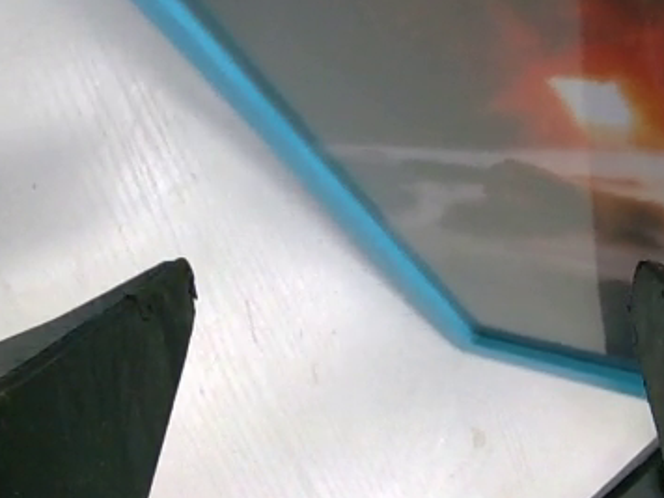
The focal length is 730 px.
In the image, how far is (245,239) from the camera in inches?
15.42

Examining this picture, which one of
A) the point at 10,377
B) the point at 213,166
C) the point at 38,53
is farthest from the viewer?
the point at 213,166

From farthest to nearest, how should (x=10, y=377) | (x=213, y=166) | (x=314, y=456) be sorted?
(x=314, y=456)
(x=213, y=166)
(x=10, y=377)

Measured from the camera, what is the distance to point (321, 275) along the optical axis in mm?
415

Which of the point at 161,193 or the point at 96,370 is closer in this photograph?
the point at 96,370

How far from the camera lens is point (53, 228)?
0.35m

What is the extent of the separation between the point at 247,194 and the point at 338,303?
84 millimetres

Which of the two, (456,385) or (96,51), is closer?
(96,51)

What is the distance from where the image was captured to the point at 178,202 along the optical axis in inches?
14.70

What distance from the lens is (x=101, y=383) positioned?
113mm

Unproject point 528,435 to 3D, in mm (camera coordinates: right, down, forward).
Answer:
(139, 132, 514)

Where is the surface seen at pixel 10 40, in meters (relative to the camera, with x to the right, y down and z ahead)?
(-0.139, -0.091, 0.327)

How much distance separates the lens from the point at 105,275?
1.200 ft

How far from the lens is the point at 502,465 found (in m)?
0.51

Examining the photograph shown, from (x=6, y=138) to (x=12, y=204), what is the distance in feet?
0.10

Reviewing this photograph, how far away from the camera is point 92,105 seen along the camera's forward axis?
347mm

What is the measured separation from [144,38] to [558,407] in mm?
374

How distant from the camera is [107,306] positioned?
12.0 cm

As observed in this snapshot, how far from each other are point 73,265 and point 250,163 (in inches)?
3.85

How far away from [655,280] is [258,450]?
0.32 m

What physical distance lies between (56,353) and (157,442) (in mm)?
39

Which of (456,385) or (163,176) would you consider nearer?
(163,176)

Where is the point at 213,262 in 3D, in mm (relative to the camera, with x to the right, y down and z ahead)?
(-60, 6, 387)
